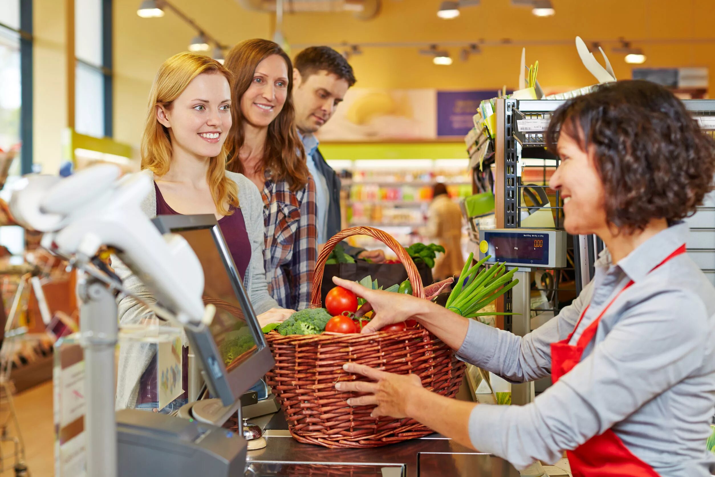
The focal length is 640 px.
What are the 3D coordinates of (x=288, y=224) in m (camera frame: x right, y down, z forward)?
(-0.27, -0.05, 2.52)

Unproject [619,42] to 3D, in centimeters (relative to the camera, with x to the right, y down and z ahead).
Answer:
(448, -334, 1086)

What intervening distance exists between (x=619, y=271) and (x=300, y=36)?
11.0m

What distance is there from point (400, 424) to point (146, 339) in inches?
25.6

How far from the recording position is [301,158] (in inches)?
103

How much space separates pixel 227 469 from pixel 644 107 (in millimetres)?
858

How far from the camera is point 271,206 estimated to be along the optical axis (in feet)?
8.11

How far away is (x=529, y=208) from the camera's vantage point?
2074 mm

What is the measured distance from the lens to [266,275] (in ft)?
7.98

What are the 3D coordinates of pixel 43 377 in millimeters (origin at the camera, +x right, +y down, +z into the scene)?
(-3213, 1421, 6504)

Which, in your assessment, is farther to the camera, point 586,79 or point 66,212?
point 586,79

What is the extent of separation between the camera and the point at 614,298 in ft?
3.62

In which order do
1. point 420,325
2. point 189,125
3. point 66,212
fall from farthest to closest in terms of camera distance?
point 189,125 → point 420,325 → point 66,212

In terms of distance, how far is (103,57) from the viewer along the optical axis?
1105 cm

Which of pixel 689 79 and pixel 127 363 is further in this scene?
pixel 689 79

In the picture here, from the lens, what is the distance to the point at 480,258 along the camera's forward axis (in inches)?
81.7

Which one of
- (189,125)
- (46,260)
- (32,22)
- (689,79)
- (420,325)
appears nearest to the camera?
(420,325)

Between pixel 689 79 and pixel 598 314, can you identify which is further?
pixel 689 79

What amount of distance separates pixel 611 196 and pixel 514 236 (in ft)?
2.77

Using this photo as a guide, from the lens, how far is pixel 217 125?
5.99 ft

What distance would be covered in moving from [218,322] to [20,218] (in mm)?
359

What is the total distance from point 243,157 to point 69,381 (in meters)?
1.73

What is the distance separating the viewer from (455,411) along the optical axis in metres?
1.09
